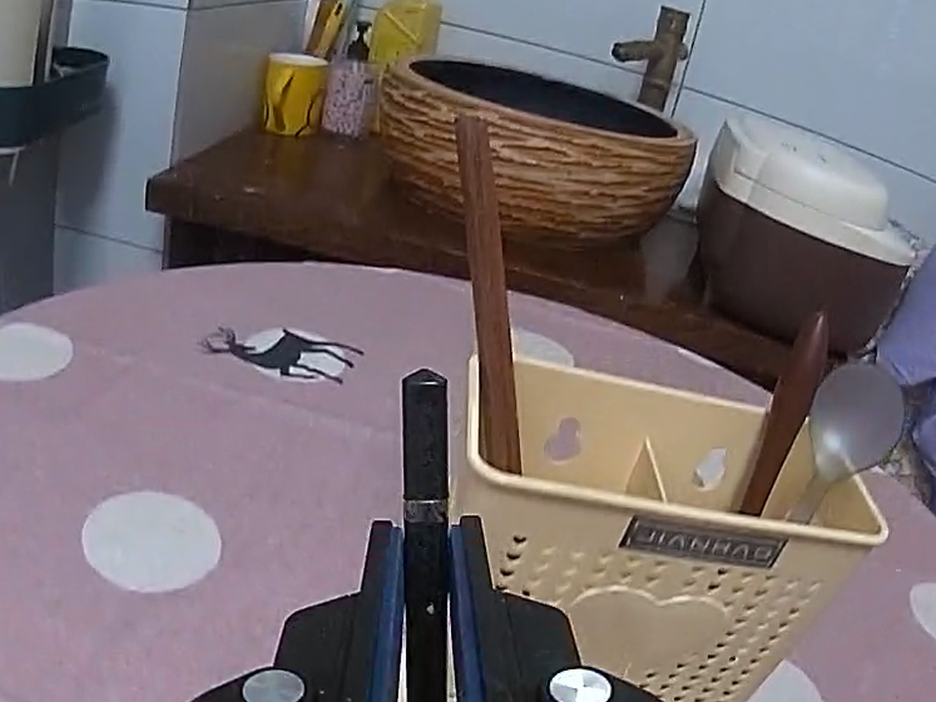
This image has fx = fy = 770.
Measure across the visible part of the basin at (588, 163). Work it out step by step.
Actual span ≈ 34.2 cm
Edges: (379, 119), (678, 193)
Span in pixels = √((678 - 379)² + (193 - 119)²) = 308 px
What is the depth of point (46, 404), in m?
0.42
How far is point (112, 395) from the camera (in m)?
0.45
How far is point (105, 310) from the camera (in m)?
0.53
